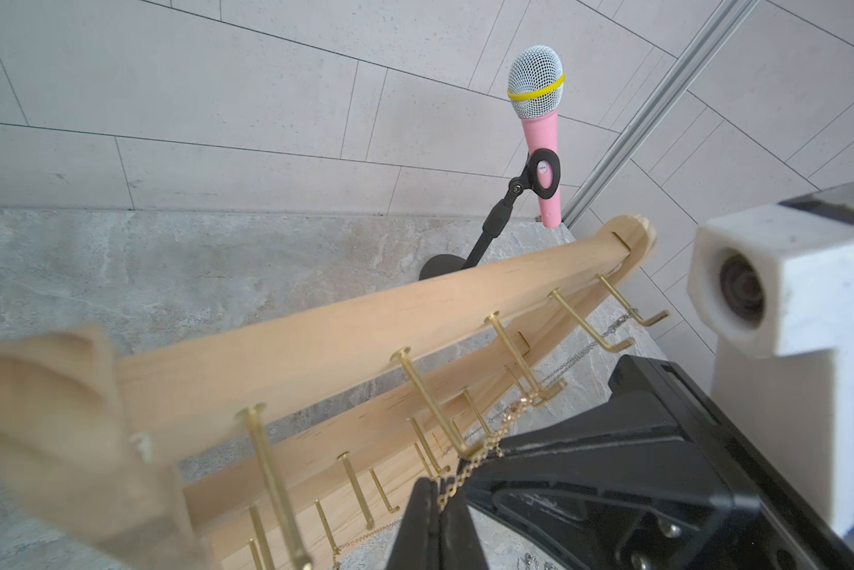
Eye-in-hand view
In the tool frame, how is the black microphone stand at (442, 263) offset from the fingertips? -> 0.3 cm right, 10.9 cm down, 41.5 cm forward
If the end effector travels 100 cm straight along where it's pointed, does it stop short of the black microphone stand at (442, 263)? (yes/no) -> no
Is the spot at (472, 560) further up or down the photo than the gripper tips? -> down
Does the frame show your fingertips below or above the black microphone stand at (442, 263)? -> below
